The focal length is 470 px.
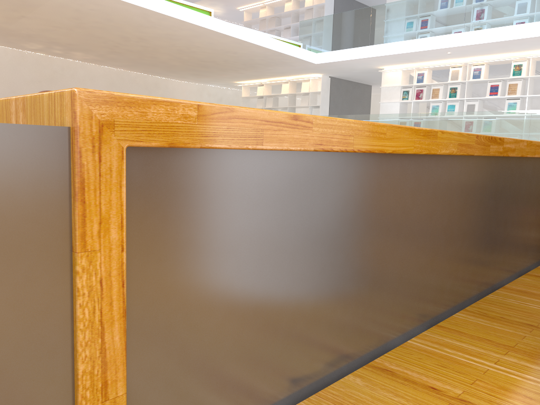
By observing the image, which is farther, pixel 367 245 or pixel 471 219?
pixel 471 219

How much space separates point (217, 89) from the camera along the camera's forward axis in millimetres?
14269

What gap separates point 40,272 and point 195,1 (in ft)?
44.0

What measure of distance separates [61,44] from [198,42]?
2997mm

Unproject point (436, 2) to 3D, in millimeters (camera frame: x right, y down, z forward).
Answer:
(2902, -3470, 8131)

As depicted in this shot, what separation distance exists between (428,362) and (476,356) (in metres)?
0.10

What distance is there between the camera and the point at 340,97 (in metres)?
11.9

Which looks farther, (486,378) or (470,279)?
(470,279)

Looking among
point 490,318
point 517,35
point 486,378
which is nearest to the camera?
point 486,378

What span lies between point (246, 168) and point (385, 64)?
32.1 feet

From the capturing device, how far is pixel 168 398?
519 millimetres

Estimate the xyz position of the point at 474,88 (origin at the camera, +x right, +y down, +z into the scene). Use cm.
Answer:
(479, -268, 1096)

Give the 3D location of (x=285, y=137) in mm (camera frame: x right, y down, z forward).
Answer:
(20, -83, 598)

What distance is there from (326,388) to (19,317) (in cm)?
48

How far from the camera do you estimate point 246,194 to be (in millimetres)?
571

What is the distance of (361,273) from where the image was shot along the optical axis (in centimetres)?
78

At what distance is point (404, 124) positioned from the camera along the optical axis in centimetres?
358

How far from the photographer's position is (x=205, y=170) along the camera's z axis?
1.72ft

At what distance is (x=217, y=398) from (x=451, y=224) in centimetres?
68

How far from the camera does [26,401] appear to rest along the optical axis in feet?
1.34

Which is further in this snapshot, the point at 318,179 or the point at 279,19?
the point at 279,19

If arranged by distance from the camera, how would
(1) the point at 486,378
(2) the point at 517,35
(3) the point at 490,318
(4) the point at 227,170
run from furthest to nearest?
(2) the point at 517,35 → (3) the point at 490,318 → (1) the point at 486,378 → (4) the point at 227,170

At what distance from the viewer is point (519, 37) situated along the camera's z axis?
23.5 feet
